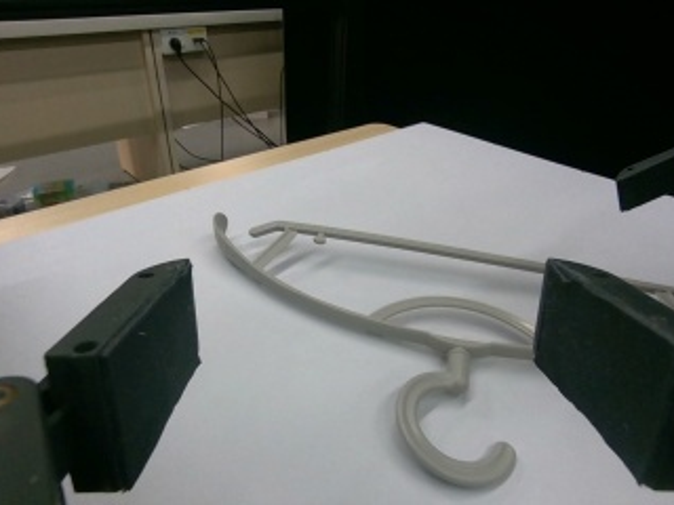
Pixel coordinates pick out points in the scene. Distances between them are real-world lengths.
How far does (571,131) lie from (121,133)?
1353mm

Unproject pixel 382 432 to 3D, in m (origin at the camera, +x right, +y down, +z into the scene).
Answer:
(0.024, 0.095, 0.241)

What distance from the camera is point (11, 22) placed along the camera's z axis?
3.942ft

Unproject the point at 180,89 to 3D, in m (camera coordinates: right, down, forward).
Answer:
(-0.536, -0.557, 1.550)

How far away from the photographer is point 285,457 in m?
0.227

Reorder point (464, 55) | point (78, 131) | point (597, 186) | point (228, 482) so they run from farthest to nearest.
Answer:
point (78, 131), point (464, 55), point (597, 186), point (228, 482)

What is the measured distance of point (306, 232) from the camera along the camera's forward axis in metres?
0.375

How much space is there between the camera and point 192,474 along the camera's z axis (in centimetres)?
21.8

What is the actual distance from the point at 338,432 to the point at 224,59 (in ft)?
5.215

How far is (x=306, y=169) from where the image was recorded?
539 millimetres

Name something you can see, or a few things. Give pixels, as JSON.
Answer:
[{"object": "hanger", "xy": [458, 362]}]

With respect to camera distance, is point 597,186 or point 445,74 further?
point 445,74

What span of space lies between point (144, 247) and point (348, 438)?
249 millimetres

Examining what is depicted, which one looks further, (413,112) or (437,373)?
(413,112)

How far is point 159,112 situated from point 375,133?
1.113 metres

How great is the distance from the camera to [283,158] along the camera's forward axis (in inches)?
23.94

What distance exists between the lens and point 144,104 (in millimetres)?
1516

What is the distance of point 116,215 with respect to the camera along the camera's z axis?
1.426ft
